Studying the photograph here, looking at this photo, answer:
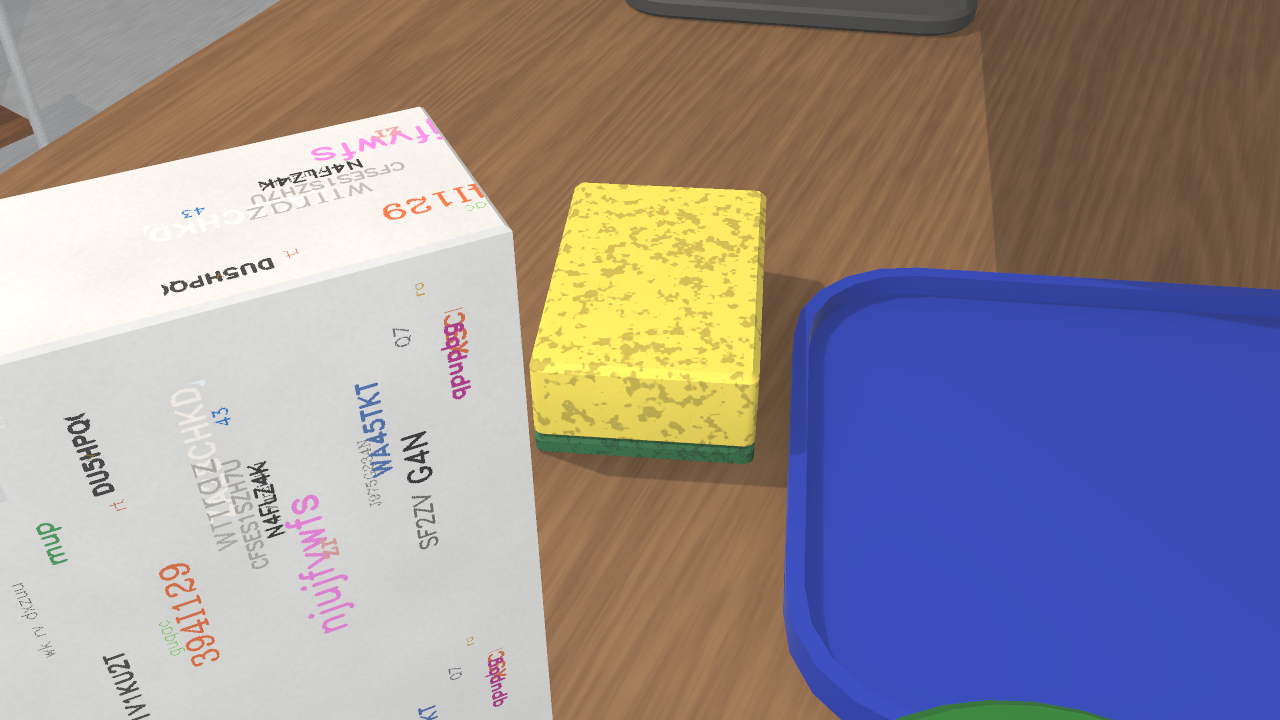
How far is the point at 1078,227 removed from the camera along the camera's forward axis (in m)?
0.46

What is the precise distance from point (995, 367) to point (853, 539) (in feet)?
0.29

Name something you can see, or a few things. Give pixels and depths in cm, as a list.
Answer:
- sponge (653, 325): 36.4 cm

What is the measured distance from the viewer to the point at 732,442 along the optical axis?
0.36m

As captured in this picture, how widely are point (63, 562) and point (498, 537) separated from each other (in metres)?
0.07

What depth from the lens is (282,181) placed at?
7.14 inches

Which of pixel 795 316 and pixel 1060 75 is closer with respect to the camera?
pixel 795 316

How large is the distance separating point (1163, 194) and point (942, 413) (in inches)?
6.55

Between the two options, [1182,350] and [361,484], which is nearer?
[361,484]

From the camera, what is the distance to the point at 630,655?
12.41 inches

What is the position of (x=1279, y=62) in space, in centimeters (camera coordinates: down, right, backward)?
(-13.2, 28.5, -56.3)

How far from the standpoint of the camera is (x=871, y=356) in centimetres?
40.0

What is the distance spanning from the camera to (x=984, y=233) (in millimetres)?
459

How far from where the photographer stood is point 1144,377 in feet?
1.29

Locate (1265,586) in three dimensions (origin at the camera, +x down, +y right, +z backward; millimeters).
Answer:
(59, 162, -327)

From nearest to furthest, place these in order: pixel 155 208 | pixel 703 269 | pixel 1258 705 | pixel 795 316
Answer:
pixel 155 208
pixel 1258 705
pixel 703 269
pixel 795 316

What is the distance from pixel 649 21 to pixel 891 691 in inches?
15.14

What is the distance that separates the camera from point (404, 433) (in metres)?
0.18
